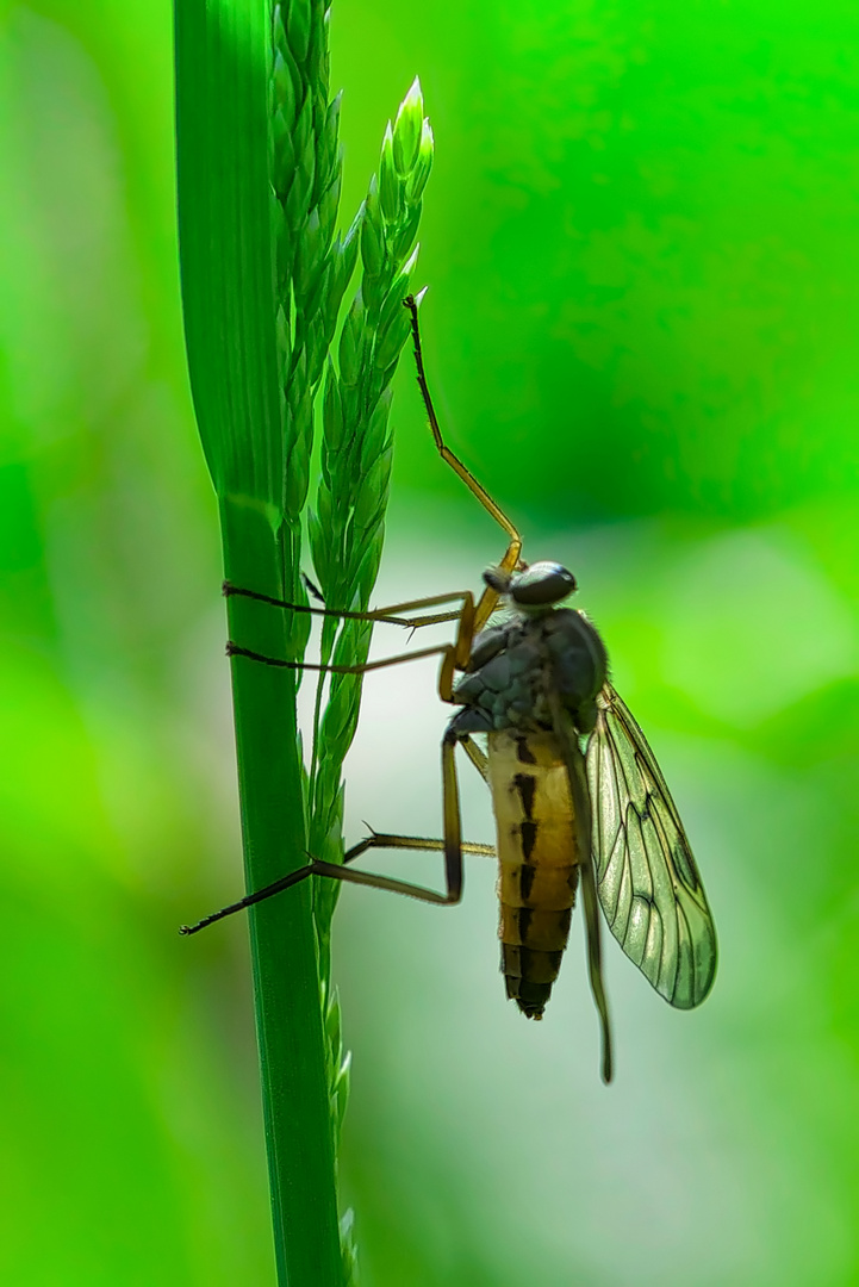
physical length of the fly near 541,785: 2.1 cm
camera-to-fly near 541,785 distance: 3.8 cm
